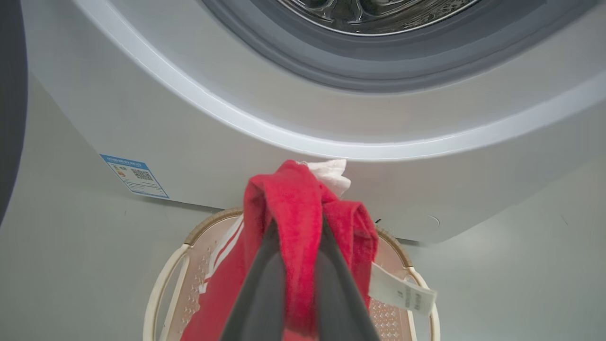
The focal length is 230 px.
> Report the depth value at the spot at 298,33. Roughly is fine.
21 cm
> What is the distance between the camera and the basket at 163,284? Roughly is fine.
24 cm
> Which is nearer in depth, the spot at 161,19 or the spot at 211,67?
the spot at 161,19
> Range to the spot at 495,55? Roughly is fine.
19 cm
